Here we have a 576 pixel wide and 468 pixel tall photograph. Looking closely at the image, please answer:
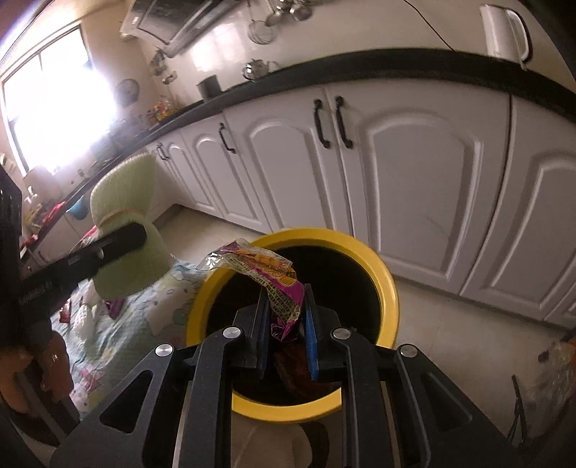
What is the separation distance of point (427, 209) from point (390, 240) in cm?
16.8

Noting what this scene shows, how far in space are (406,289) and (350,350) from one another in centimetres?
77.6

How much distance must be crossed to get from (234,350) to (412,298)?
2.555 feet

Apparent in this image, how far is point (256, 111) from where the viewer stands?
22.01 inches

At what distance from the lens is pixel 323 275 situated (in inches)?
14.21

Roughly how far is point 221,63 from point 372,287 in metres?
1.555

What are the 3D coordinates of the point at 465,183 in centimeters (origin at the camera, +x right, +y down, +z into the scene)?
(37.1, -10.9, 33.6)

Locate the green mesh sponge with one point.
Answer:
[126,202]

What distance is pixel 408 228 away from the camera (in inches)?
20.45

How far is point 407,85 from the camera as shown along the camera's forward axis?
288mm

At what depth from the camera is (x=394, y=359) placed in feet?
0.207

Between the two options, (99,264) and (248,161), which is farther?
(248,161)

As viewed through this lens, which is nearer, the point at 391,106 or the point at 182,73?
the point at 391,106

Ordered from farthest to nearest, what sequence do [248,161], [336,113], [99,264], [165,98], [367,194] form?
1. [165,98]
2. [248,161]
3. [367,194]
4. [336,113]
5. [99,264]

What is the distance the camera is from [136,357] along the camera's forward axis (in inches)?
8.28

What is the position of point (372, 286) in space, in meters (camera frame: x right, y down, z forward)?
(0.108, 0.063, 0.257)

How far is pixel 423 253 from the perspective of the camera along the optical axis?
1.765 feet

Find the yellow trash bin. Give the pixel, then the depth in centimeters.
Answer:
(389, 288), 22.4 centimeters

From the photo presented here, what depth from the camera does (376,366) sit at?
5.7cm
